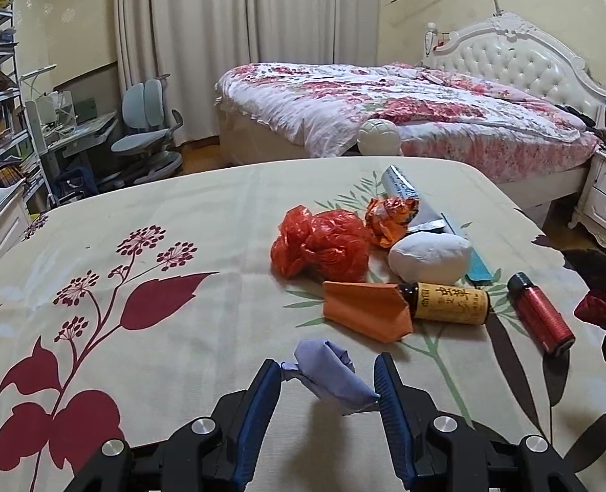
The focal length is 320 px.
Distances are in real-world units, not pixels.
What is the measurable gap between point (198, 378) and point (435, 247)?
0.175 metres

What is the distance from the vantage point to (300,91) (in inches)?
41.38

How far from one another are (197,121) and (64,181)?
139.3 centimetres

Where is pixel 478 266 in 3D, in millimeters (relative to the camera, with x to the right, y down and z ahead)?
(145, 13, 231)

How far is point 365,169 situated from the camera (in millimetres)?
409

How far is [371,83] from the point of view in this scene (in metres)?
1.194

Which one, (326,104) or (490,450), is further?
(326,104)

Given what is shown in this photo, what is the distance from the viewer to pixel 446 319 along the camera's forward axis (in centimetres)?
18.3

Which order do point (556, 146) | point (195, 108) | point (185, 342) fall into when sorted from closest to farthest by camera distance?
point (185, 342), point (556, 146), point (195, 108)

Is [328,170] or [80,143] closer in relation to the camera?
[328,170]

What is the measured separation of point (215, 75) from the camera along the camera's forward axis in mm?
2448

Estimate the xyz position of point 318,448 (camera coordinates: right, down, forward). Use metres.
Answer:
(0.006, 0.099, 0.131)

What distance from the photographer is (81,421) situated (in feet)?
0.456

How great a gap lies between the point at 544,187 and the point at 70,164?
2.866 metres

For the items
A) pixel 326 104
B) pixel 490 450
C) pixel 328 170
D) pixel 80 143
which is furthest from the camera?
pixel 80 143

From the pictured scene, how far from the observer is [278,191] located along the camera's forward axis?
0.363m

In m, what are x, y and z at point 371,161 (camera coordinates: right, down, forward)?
(0.096, -0.122, 0.433)

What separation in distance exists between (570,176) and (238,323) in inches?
70.99

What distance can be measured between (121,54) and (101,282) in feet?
8.929

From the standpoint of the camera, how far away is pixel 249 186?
0.381 metres

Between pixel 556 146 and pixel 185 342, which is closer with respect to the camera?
pixel 185 342

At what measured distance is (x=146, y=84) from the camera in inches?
77.60
